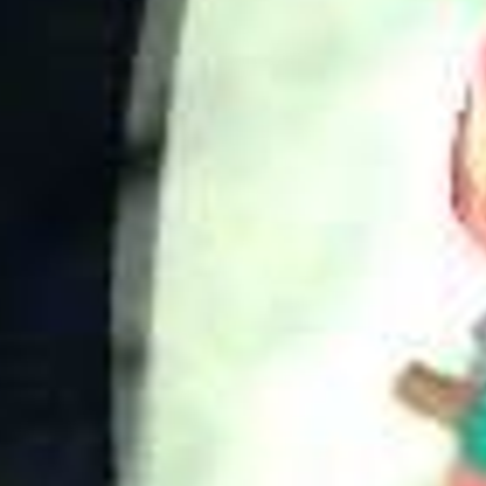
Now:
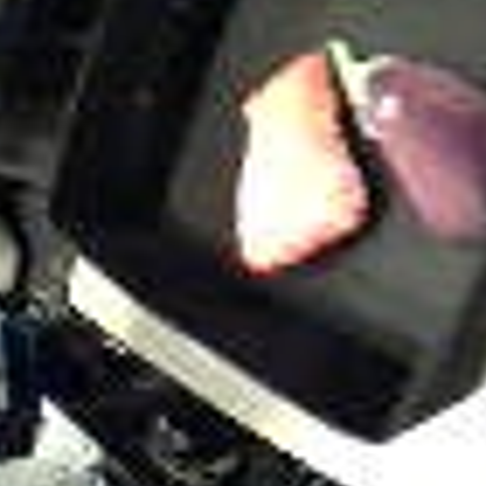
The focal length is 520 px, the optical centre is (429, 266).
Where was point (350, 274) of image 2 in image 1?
hidden
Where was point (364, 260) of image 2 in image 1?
hidden
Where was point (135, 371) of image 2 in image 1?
hidden
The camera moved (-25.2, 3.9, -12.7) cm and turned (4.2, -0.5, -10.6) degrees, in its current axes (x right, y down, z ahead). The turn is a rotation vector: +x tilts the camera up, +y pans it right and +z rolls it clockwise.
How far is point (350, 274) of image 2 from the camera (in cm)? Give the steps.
Same point in image 1: hidden, so can't triangulate
Depth ≈ 43.1 cm
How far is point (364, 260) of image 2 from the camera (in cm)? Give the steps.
Same point in image 1: hidden, so can't triangulate
Depth ≈ 42.6 cm
